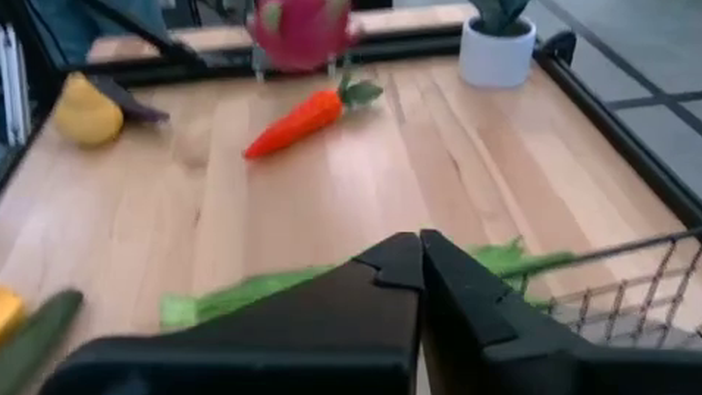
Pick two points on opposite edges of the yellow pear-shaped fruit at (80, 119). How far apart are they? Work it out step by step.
Real size: about 7.0 cm
Edges: (66, 136), (103, 94)
Size in pixels = sqrt((103 - 66)^2 + (136 - 94)^2) = 56 px
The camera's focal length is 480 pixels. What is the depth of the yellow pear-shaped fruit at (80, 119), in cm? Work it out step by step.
Distance from the camera = focal length * real size / size in pixels = 480 * 7.0 / 56 = 60.0 cm
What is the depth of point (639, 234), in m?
0.461
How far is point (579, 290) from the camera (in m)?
0.418
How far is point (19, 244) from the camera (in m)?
0.489
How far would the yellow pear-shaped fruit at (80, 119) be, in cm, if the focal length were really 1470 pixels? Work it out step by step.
Distance from the camera = focal length * real size / size in pixels = 1470 * 7.0 / 56 = 183.8 cm
